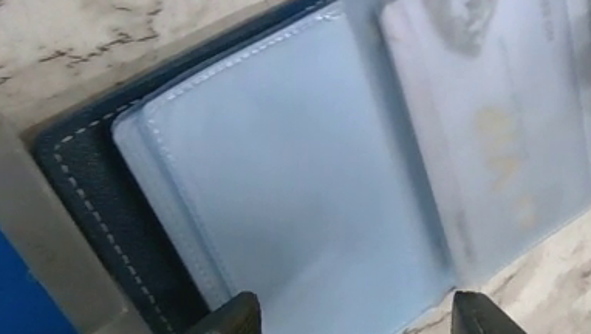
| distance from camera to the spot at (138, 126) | 135 millimetres |
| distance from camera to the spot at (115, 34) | 143 millimetres |
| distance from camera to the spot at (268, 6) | 157 millimetres |
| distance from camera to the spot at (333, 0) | 155 millimetres |
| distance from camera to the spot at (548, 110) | 189 millimetres |
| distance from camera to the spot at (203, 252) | 149 millimetres |
